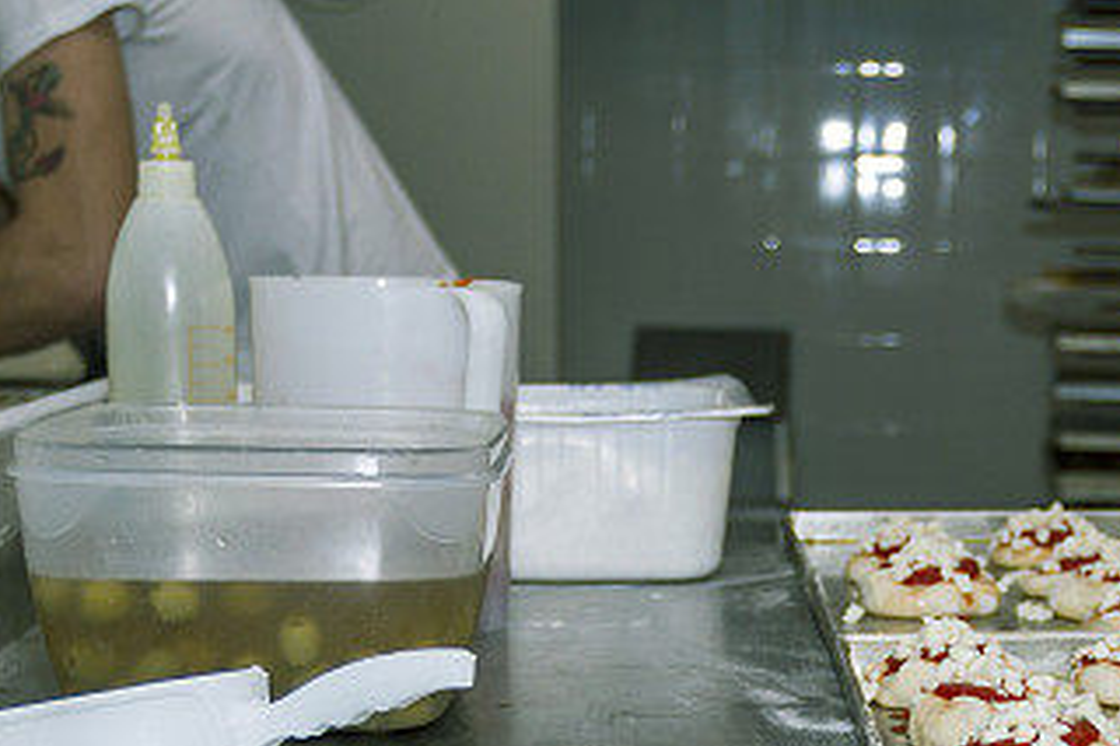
Along its longest axis, how long is the clear plastic container with lid located at <253, 537>, in meters? Digits only. 0.18
How far does the camera sit from the clear plastic container with lid located at <253, 537>, in meters? Digits only. 1.31
